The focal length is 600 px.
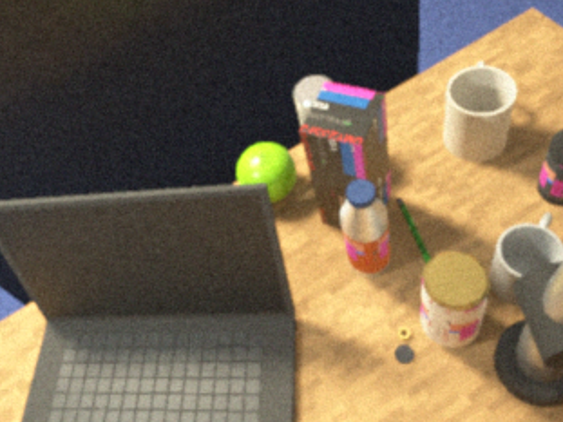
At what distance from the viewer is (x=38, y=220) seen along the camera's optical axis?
0.671 meters

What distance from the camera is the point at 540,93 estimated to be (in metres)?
0.869

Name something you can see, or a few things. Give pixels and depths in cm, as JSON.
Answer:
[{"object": "box", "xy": [346, 145], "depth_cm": 63.5}, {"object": "can", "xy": [453, 297], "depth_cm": 61.1}, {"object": "laptop", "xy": [154, 357], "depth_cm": 75.1}]

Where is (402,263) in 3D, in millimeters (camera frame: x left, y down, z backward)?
(-153, 66, -772)

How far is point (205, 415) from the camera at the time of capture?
0.703m

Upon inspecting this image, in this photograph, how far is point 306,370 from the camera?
724 mm

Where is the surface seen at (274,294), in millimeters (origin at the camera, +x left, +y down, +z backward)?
(10, 99, -722)

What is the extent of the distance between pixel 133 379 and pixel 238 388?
13.5cm

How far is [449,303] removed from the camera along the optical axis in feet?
1.999

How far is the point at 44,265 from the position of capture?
0.725 meters

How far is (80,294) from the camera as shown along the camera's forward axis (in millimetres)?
757

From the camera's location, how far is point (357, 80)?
1343 mm
